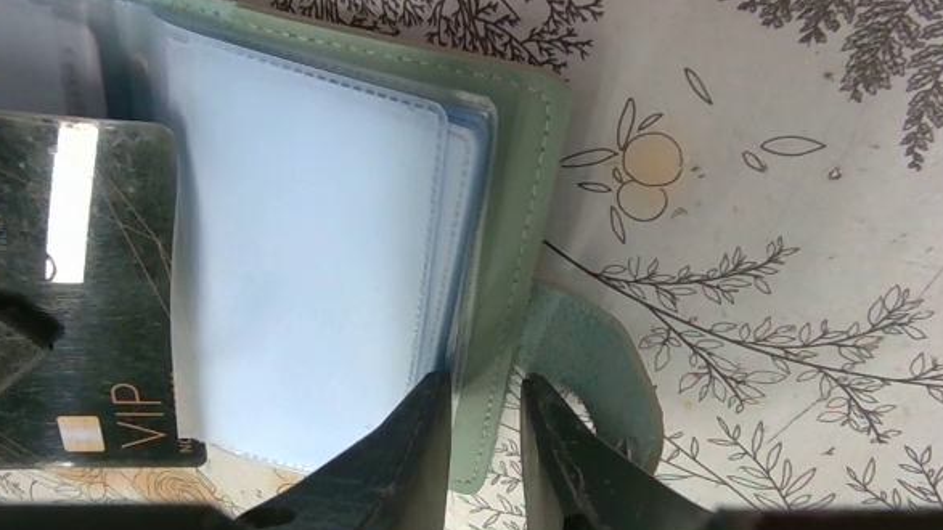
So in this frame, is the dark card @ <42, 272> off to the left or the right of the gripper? left
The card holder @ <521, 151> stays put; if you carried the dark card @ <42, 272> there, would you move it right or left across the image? right
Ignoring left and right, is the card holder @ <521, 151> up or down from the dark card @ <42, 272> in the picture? up
